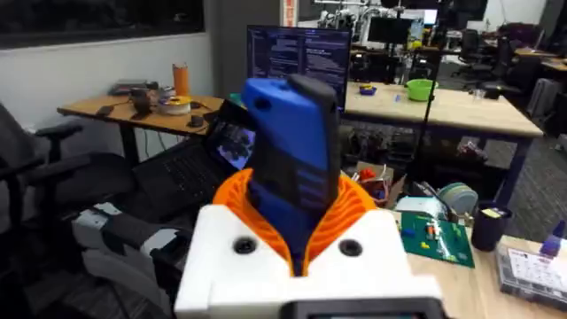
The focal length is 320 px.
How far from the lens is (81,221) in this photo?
20.18 inches

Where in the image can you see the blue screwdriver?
(292, 151)

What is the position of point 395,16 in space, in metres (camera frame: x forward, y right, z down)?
(4.948, 1.653, -2.120)

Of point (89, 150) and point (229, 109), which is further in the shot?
point (89, 150)

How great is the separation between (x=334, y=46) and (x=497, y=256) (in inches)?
41.06

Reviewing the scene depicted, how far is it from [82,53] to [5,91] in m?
0.55

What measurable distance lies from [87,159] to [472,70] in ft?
20.78

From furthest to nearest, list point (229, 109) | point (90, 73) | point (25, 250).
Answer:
point (90, 73)
point (25, 250)
point (229, 109)

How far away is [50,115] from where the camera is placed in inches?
82.80

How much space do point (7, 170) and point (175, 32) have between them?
2.33m

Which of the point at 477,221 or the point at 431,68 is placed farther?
the point at 431,68

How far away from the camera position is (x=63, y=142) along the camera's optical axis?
2.26 metres

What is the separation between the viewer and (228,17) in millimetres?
3280

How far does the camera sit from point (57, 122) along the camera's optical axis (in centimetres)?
215.1

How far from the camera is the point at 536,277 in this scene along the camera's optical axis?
67.1cm

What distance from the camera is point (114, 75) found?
2.49 m

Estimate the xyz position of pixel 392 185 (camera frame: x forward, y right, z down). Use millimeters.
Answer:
(1238, 403, 117)

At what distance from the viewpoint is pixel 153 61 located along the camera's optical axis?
2.82m
